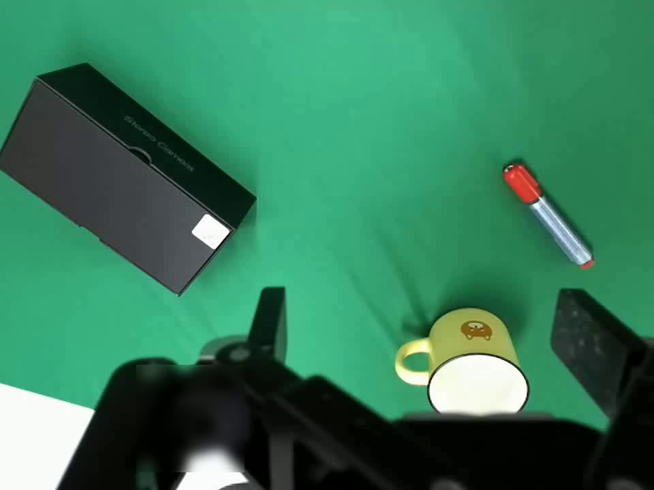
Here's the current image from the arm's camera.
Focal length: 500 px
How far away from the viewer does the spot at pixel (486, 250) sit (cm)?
About 50 cm.
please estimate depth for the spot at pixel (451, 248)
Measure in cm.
About 50 cm.
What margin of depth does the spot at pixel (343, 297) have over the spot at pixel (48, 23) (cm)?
About 10 cm.
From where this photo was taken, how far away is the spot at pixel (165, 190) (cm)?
About 42 cm.
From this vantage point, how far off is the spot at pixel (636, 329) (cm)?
About 53 cm.
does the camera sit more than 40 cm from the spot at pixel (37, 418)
Yep.
